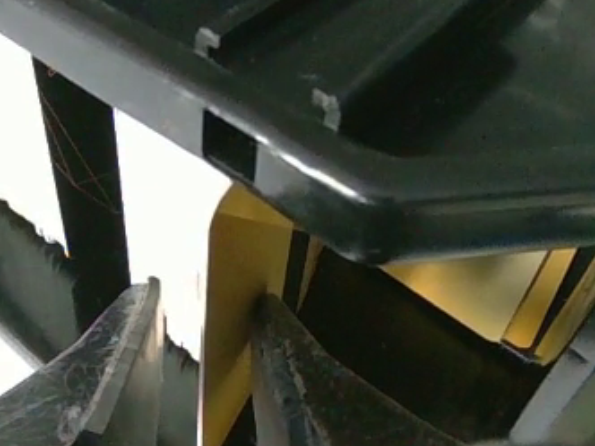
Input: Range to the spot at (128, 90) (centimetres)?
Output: 8.1 cm
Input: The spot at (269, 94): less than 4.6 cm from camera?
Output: no
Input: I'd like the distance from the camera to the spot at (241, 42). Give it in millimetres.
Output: 77 mm
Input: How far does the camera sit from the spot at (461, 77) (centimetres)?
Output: 8.8 cm
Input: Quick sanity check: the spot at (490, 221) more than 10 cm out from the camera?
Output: no
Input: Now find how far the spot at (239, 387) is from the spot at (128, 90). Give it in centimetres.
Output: 8.3 cm
